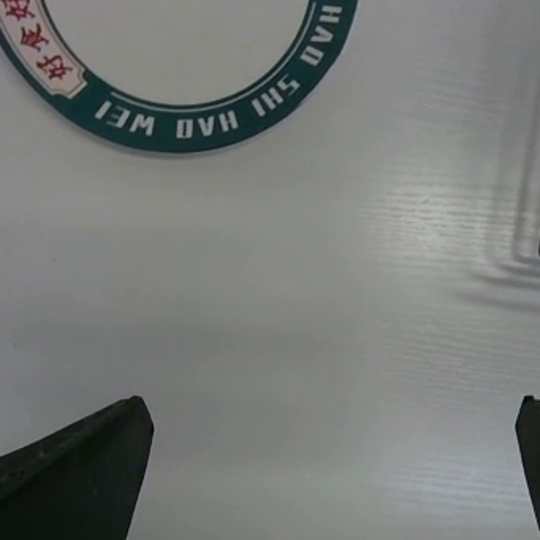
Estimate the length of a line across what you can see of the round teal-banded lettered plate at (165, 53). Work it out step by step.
Real span ≈ 16.3 cm
Opposite edges: (5, 53), (339, 53)
Apparent span = 339 - 5 = 334 px
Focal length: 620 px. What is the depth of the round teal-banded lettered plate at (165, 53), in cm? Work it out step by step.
Depth = focal length * real span / apparent span = 620 * 16.3 / 334 = 30.3 cm
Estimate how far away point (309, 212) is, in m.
0.324
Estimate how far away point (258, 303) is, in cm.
32.9
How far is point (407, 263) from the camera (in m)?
0.332
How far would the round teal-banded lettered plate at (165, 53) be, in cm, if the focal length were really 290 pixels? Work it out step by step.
Depth = focal length * real span / apparent span = 290 * 16.3 / 334 = 14.2 cm
